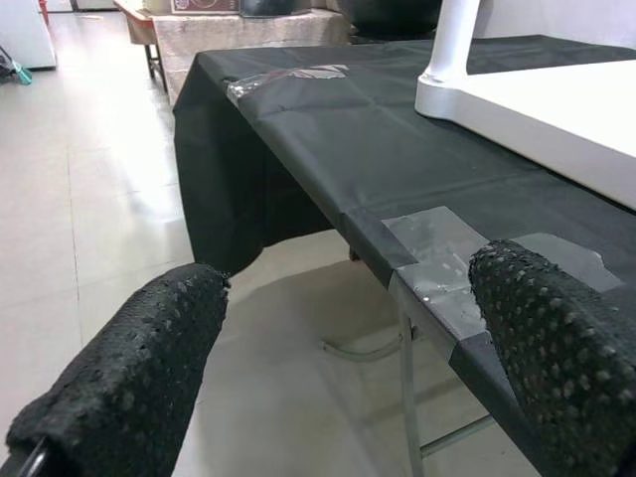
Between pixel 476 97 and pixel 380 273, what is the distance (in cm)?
26.7

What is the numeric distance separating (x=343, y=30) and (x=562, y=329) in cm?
140.3

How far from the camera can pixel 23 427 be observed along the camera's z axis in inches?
2.29

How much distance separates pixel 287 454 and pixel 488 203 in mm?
732

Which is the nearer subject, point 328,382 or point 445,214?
point 445,214

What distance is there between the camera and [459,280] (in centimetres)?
24.2

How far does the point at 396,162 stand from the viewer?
37.7cm

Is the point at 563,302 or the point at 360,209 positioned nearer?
the point at 563,302

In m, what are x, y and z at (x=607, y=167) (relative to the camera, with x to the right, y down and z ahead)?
(0.225, -0.055, 0.324)

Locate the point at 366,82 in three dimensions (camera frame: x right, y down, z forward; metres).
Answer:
(0.056, -0.220, 0.579)

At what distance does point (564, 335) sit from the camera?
2.67 inches

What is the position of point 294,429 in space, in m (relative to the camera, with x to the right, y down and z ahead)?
(-0.071, 0.421, 0.875)

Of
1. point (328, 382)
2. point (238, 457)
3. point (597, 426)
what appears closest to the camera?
point (597, 426)

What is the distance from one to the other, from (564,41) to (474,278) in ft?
3.457

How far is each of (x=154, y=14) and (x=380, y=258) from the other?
1195 millimetres

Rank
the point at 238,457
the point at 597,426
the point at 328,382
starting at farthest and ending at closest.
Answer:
the point at 328,382, the point at 238,457, the point at 597,426

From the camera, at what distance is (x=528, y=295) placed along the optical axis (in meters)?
0.079

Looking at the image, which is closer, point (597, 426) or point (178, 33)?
point (597, 426)

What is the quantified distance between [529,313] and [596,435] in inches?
0.88

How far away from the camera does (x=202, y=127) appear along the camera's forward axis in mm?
787

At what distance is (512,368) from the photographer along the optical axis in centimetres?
8.2

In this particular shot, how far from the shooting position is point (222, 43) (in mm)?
1187

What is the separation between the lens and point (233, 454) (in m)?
0.827
